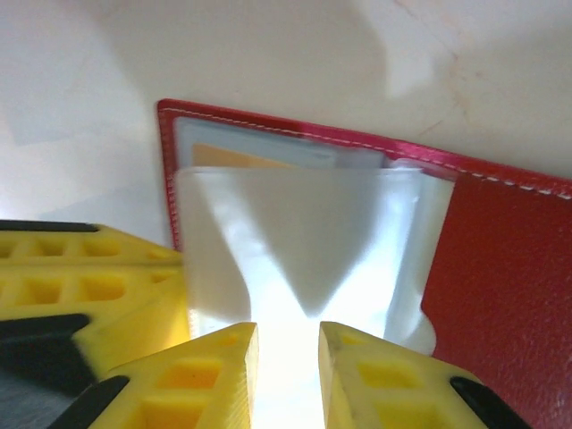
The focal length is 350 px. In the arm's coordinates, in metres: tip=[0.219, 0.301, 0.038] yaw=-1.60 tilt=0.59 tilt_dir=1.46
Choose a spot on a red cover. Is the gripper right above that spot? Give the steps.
Red cover: pixel (497, 299)
Going straight down, the gripper lands at: (316, 310)
Gap right in the image ≈ 0.043 m
Gap up in the image ≈ 0.018 m
Image right, in the arm's axes = (cos(yaw), sin(yaw)) = (cos(-1.60), sin(-1.60)) = (-0.029, -1.000)
Image up, in the arm's axes = (-sin(yaw), cos(yaw)) = (1.000, -0.029)
Move = gap right × image right + gap up × image up = 0.043 × (-0.029, -1.000) + 0.018 × (1.000, -0.029) = (0.017, -0.044) m
Target = tip + move = (0.219, 0.301) + (0.017, -0.044) = (0.236, 0.257) m
Distance to move = √(0.017² + (-0.044)²) = 0.047 m
Lined up (within 0.02 m)? 0.047 ≥ 0.02, so no
